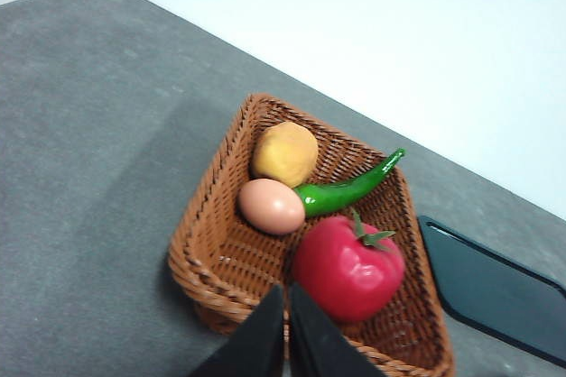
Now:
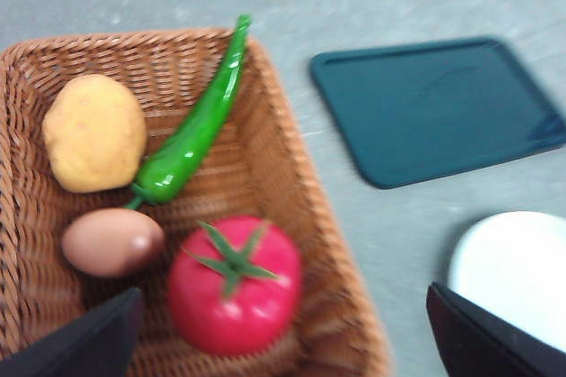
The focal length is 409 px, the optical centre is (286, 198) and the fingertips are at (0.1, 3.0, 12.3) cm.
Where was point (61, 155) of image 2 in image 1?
[273, 142]
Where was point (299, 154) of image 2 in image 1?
[415, 231]
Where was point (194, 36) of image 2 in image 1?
[363, 146]
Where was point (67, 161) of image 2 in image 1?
[274, 147]
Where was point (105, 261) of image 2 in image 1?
[263, 209]
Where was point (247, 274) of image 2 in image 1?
[373, 245]
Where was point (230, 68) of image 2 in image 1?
[381, 171]
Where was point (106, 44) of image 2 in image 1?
[312, 121]
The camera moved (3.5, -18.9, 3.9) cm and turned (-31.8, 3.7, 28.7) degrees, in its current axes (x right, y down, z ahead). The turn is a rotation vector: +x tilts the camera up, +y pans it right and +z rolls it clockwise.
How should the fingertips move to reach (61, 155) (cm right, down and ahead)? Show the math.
In image 1: (273, 142)
Lens distortion: small
Corrected for the turn = (273, 142) rotated by (31.8, -3.7, -28.7) degrees = (140, -102)
Parallax in y = -102 - 155 = -257 px
Pixels from centre = -102 - 198 = -300 px
Depth = (focal length * move down - pixels from centre * move ahead) / parallax = (409 * (-18.9) - (-300) * 3.9) / (-257) = (-7730.1 - (-1170)) / (-257) = -6560.1 / (-257) = 25.5 cm
Right of the camera ≈ -13.9 cm
Down from the camera ≈ -2.6 cm
From the fingertips = (right, down, depth) - fingertips = (-13.9, -2.6, 25.5) - (0.1, 3.0, 12.3) = (-14.0, -5.6, 13.2) cm
If I closed now, would that point be between the fingertips? no
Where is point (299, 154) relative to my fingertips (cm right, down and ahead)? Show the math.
In image 1: (415, 231)
Lens distortion: small
Corrected for the turn = (415, 231) rotated by (31.8, -3.7, -28.7) degrees = (343, -74)
Parallax in y = -74 - 154 = -228 px
Pixels from centre = -74 - 198 = -272 px
Depth = (focal length * move down - pixels from centre * move ahead) / parallax = (409 * (-18.9) - (-272) * 3.9) / (-228) = (-7730.1 - (-1060.8)) / (-228) = -6669.3 / (-228) = 29.3 cm
Right of the camera = (x - centre x) * depth / focal length = (299 - 286) * 29.3 / 409 = 0.9 cm
Down from the camera = (y - centre y) * depth / focal length = (154 - 198) * 29.3 / 409 = -3.2 cm
From the fingertips = (right, down, depth) - fingertips = (0.9, -3.2, 29.3) - (0.1, 3.0, 12.3) = (0.8, -6.2, 17.0) cm
If I closed now, would that point be between the fingertips? no
